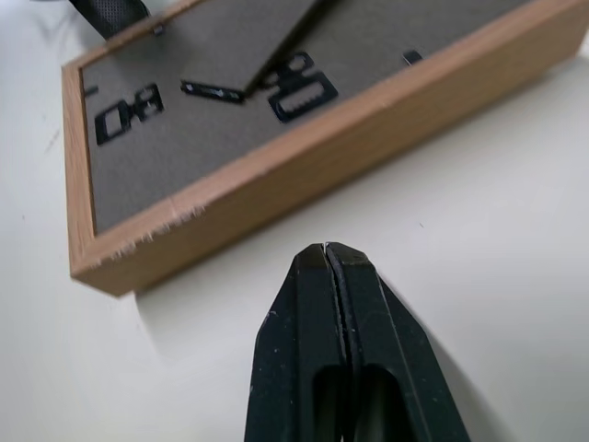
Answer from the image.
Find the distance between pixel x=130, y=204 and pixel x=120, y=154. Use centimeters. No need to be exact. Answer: Approx. 3 cm.
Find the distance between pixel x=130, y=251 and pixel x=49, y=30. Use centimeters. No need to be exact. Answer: Approx. 27 cm.
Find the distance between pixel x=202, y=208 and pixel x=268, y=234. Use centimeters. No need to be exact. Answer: Approx. 3 cm.
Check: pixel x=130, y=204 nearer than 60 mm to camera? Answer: No.
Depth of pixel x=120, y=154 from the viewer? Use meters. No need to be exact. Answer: Approx. 0.14 m.
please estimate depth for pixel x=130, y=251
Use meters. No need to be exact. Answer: Approx. 0.11 m.
